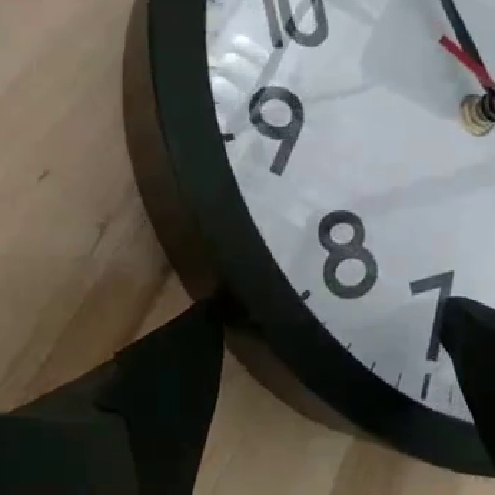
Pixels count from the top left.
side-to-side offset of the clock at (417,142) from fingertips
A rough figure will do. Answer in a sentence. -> Seen from the wrist camera, the clock at (417,142) is offset from the fingertips by 1 in to the right.
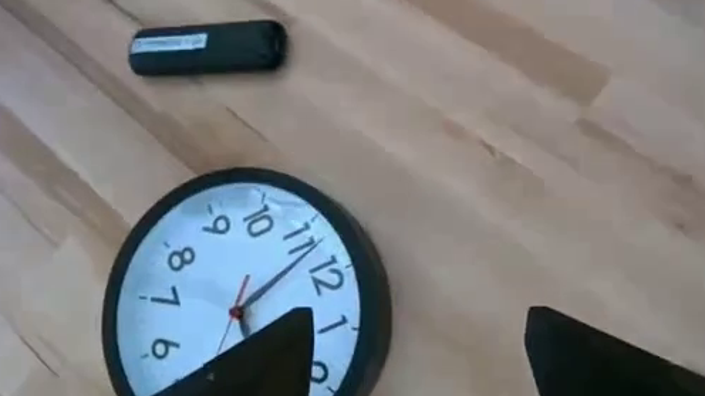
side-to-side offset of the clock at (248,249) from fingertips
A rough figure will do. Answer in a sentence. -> Seen from the wrist camera, the clock at (248,249) is offset from the fingertips by 4 in to the left.
